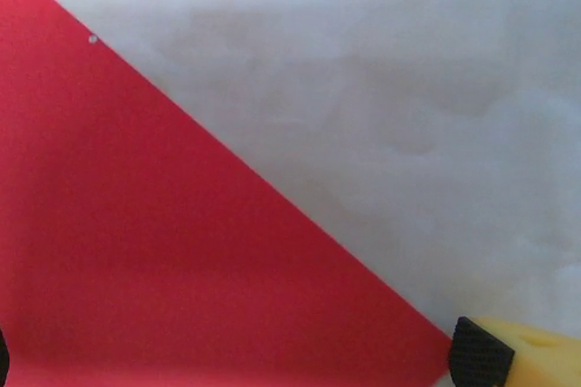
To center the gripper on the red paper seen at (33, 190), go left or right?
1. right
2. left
2

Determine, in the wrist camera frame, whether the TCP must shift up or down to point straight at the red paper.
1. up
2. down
1

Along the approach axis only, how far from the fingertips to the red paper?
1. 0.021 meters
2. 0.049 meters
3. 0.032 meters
1

